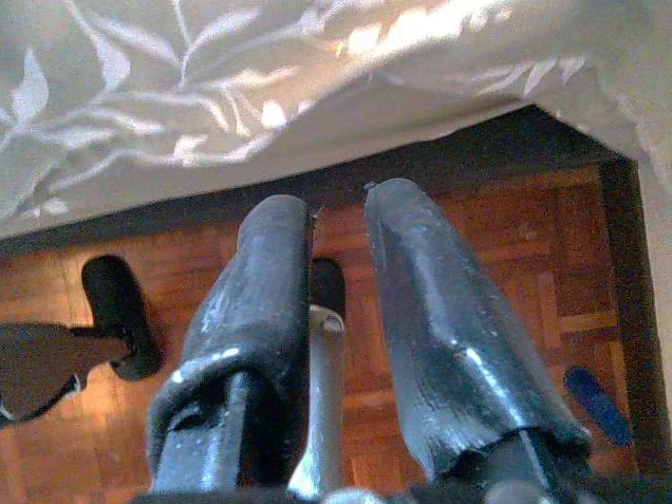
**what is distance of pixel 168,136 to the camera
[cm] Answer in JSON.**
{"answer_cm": 22.6}

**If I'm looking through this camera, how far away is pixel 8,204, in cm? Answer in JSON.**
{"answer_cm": 26.1}

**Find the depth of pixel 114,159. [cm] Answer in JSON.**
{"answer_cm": 23.9}

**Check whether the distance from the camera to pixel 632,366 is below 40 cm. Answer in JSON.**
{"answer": false}

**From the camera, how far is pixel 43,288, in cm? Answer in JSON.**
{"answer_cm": 65.8}

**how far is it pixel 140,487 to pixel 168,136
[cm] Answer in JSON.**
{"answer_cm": 67.9}

